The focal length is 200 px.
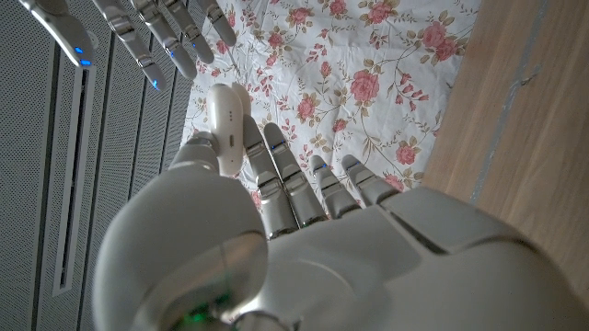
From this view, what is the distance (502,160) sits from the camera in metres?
0.246

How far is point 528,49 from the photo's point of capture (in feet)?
0.844

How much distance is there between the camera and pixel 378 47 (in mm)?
576

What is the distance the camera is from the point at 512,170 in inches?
8.84

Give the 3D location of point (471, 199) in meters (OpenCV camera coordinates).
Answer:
(0.254, 0.038, 0.286)

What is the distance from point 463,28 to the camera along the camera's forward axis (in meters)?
0.507

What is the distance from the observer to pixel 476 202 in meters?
0.274

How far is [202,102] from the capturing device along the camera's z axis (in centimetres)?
80.1

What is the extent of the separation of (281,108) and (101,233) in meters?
1.395

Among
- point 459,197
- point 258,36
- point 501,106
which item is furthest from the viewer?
point 258,36

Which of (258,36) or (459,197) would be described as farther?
(258,36)

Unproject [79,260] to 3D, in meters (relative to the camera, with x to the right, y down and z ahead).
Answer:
(-1.234, 0.487, 1.205)

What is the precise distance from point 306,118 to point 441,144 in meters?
0.362

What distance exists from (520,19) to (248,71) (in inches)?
25.84

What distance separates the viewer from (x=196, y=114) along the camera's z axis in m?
0.809

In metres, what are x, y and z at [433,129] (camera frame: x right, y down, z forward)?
(0.370, -0.098, 0.528)

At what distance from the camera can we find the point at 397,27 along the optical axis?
1.856ft

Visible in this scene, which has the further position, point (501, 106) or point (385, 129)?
point (385, 129)

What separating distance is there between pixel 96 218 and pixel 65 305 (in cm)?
49.4

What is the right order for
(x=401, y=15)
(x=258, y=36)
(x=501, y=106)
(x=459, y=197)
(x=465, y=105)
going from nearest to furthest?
(x=501, y=106)
(x=459, y=197)
(x=465, y=105)
(x=401, y=15)
(x=258, y=36)

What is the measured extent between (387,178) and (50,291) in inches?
69.62

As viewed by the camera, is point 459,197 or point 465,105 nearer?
point 459,197

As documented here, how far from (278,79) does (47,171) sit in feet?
3.930
